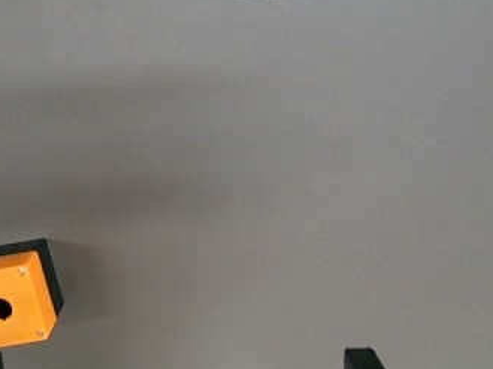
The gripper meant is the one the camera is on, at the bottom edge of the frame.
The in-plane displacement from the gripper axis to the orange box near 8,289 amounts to 0.172 meters to the left and 0.108 meters down.
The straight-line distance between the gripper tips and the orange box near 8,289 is 0.407 meters.
